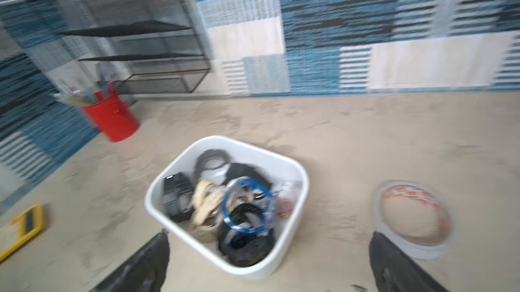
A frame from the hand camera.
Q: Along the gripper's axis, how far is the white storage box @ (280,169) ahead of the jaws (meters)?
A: 0.223 meters more.
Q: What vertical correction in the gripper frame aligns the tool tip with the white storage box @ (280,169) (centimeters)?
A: Move the gripper 12.1 centimeters down.
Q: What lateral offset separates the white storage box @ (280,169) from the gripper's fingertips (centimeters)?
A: 1.5 centimeters right, approximately.
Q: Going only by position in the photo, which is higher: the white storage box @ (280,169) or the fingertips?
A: The white storage box @ (280,169) is higher in the photo.
